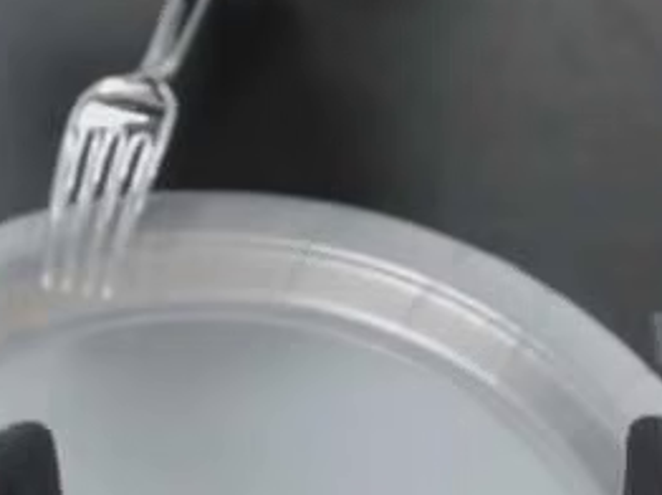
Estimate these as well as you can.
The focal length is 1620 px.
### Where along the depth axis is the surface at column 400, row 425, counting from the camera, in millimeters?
~393 mm

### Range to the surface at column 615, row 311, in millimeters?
~422 mm

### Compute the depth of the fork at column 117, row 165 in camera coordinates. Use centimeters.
~43.6 cm

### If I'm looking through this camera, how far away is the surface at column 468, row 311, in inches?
~16.2 in

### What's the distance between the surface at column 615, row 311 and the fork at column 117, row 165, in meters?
~0.138 m

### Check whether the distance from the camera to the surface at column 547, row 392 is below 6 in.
no

